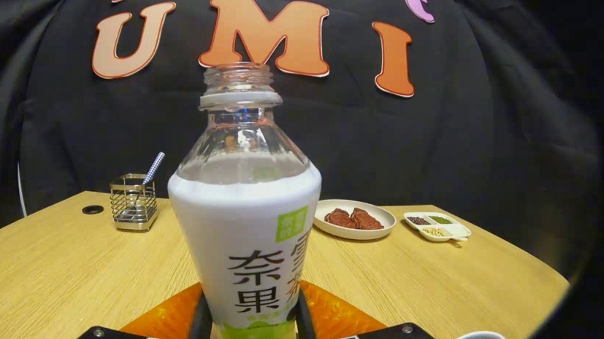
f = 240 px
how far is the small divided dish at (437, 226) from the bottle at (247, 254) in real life 18.5 inches
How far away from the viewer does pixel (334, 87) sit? 22.9 inches
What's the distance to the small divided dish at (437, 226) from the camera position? 16.7 inches
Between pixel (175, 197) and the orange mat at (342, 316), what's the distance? 3.9 inches
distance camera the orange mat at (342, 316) 3.7 inches
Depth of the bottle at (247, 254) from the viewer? 3.0 inches
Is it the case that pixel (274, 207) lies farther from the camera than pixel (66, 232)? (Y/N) N
